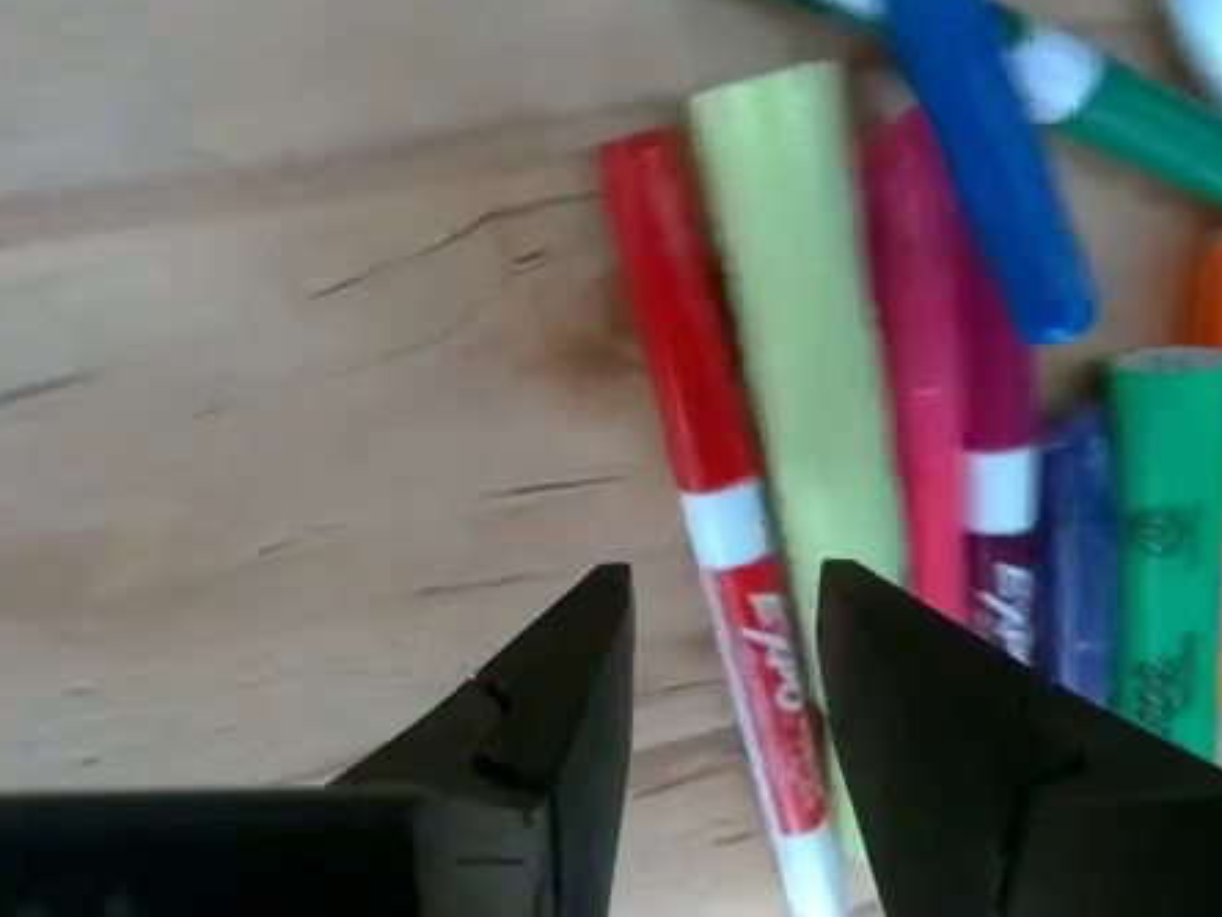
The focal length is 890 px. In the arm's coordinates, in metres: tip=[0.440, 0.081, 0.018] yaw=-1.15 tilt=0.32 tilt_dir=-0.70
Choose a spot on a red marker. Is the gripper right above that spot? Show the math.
Red marker: at (697, 472)
Going straight down, the gripper lands at: (696, 552)
Gap right in the image ≈ 0.000 m
Gap up in the image ≈ 0.012 m
Image right, in the arm's axes = (cos(yaw), sin(yaw)) = (cos(-1.15), sin(-1.15)) = (0.408, -0.913)
Image up, in the arm's axes = (-sin(yaw), cos(yaw)) = (0.913, 0.408)
Move = gap right × image right + gap up × image up = 0.000 × (0.408, -0.913) + 0.012 × (0.913, 0.408) = (0.011, 0.005) m
New position = tip + move = (0.440, 0.081) + (0.011, 0.005) = (0.451, 0.086) m
Length of the move = √(0.011² + 0.005²) = 0.012 m
Lined up (within 0.02 m)? 0.012 < 0.02, so yes
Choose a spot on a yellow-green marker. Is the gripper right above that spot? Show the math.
Yellow-green marker: at (799, 307)
Going straight down, the gripper lands at: (696, 552)
Gap right in the image ≈ 0.012 m
Gap up in the image ≈ 0.034 m
Image right, in the arm's axes = (cos(yaw), sin(yaw)) = (cos(-1.15), sin(-1.15)) = (0.408, -0.913)
Image up, in the arm's axes = (-sin(yaw), cos(yaw)) = (0.913, 0.408)
Move = gap right × image right + gap up × image up = 0.012 × (0.408, -0.913) + 0.034 × (0.913, 0.408) = (0.036, 0.003) m
New position = tip + move = (0.440, 0.081) + (0.036, 0.003) = (0.476, 0.084) m
Length of the move = √(0.036² + 0.003²) = 0.036 m
Lined up (within 0.02 m)? 0.036 ≥ 0.02, so no
